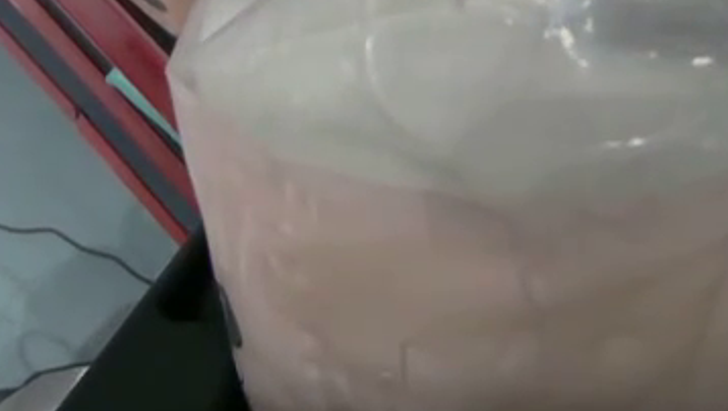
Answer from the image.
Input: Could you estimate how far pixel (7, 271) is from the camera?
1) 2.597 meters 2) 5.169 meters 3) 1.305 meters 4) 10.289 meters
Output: 3
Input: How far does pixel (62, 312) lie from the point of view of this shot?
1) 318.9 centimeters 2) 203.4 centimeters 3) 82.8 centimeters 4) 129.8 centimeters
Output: 4
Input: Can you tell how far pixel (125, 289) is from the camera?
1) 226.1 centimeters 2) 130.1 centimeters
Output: 2
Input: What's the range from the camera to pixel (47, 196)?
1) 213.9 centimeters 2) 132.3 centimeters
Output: 2
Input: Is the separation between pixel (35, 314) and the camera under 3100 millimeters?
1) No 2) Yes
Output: 2
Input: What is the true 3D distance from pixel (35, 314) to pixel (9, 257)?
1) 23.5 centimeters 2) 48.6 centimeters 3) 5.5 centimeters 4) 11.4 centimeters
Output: 4
